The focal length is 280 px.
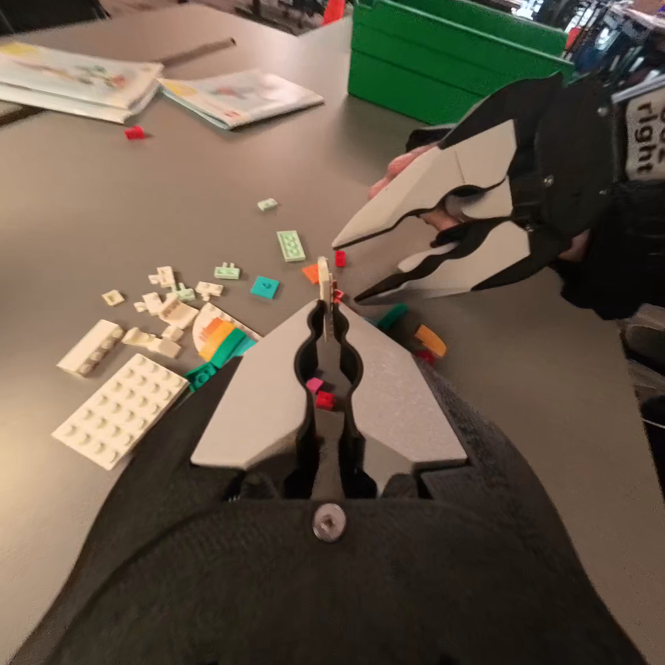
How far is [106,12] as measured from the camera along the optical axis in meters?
2.588

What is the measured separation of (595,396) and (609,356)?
4.8 centimetres

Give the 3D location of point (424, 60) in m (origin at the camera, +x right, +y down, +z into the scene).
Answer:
(0.120, -0.353, 0.362)

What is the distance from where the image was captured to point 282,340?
104mm

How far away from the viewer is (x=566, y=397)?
0.652 feet

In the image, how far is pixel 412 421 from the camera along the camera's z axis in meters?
0.073

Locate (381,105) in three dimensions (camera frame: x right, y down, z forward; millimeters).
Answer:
(75, -346, 426)

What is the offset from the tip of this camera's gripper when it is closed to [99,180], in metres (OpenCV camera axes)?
(-0.199, -0.115, 0.086)

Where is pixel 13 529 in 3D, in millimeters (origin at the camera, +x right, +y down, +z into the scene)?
(-133, 82, 117)

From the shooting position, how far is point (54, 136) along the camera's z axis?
0.260m

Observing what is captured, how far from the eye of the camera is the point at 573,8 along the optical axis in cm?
279.1

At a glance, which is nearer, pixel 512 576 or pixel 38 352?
pixel 512 576

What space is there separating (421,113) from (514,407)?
434 millimetres

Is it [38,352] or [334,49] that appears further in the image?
[334,49]

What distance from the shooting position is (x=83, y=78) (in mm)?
315

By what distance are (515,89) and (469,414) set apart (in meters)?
0.153

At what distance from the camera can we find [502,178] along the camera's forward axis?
0.465 ft

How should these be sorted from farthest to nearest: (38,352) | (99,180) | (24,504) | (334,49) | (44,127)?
(334,49) > (44,127) > (99,180) > (38,352) > (24,504)

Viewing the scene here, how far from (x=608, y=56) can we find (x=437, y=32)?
207.16 inches

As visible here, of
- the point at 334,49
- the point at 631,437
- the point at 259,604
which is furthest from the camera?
the point at 334,49

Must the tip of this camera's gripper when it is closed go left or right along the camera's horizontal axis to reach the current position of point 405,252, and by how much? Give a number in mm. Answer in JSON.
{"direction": "right", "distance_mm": 67}

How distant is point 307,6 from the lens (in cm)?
350.3

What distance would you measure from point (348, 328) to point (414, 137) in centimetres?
15.6

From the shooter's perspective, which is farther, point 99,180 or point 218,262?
point 99,180

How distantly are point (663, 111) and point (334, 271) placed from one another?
187mm

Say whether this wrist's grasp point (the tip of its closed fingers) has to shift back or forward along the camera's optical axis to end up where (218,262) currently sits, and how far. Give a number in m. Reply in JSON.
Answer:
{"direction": "forward", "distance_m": 0.060}

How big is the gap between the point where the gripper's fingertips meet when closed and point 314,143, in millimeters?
280
